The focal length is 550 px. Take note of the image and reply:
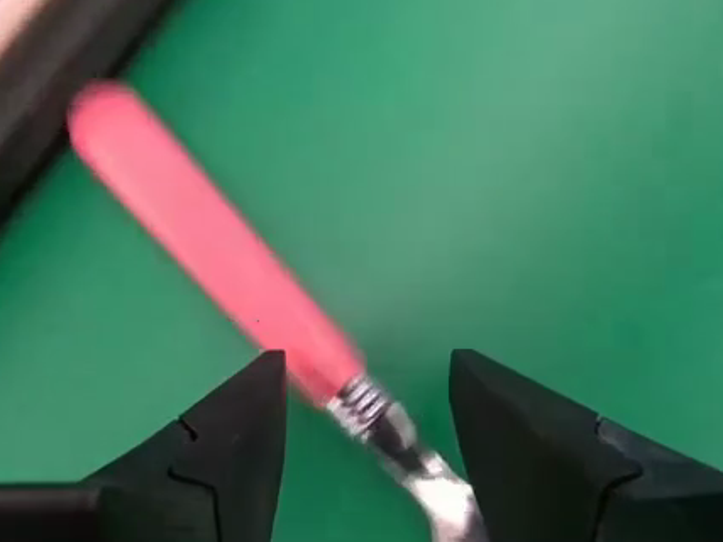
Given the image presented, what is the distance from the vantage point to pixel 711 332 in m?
0.121

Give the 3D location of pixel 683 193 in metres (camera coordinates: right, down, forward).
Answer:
(0.072, -0.017, 0.128)

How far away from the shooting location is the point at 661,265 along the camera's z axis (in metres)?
0.124

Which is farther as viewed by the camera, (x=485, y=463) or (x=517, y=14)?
(x=517, y=14)

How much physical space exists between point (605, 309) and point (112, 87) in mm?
126

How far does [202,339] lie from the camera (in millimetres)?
120

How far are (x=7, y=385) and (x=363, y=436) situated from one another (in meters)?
0.082

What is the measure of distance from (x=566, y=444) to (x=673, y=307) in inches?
2.70

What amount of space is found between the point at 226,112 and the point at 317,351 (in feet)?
0.212

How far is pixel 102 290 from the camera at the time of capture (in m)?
0.123

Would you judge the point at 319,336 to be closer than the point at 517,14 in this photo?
Yes

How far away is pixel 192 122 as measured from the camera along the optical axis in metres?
0.133

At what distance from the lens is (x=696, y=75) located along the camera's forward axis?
0.445ft

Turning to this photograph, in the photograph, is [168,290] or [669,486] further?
[168,290]

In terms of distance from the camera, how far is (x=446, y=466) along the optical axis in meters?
0.108

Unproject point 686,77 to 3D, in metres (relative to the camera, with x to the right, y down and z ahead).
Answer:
(0.077, -0.046, 0.136)

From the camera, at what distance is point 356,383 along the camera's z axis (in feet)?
0.361

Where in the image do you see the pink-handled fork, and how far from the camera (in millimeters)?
[229, 259], 116 millimeters
